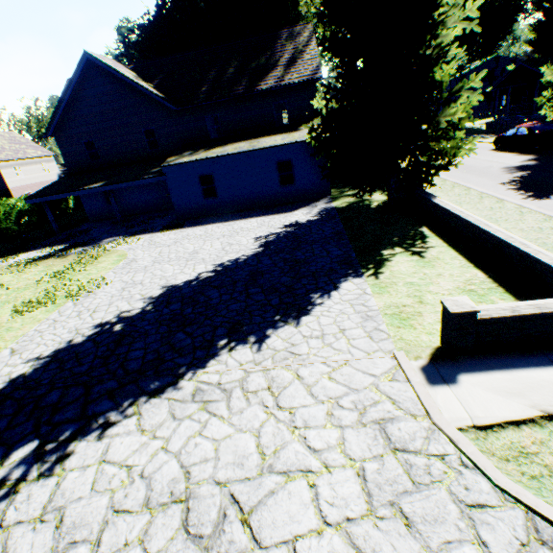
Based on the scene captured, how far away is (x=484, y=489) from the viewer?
3539 millimetres

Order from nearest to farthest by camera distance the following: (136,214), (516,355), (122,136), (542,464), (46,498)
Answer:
1. (542,464)
2. (46,498)
3. (516,355)
4. (122,136)
5. (136,214)

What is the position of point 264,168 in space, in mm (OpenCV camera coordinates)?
(-735, -6635, 18682)

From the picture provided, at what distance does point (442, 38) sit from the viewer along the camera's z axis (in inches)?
446

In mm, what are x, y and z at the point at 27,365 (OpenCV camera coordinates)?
(-6104, 2167, 7553)

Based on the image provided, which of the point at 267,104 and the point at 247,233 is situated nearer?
the point at 247,233

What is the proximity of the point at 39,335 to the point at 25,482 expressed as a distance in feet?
17.9

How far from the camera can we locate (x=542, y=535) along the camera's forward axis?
10.2 feet

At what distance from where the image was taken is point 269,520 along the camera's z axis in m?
3.63

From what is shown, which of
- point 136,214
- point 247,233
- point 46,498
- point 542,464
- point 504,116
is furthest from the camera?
point 504,116

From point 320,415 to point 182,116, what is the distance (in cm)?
2355

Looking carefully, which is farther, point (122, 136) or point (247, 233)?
point (122, 136)

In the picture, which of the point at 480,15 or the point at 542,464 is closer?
the point at 542,464

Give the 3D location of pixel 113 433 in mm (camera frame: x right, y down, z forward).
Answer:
(-2700, 2598, 5142)

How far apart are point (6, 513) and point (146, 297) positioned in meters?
6.34

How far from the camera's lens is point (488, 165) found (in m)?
19.2

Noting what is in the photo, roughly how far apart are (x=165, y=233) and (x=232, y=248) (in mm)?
6363

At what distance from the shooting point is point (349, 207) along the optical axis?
15741mm

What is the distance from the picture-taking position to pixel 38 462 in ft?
15.9

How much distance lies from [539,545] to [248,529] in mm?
2947

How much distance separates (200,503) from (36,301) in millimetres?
10787

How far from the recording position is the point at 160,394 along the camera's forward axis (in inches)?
230

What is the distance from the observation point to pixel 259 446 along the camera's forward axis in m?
4.46
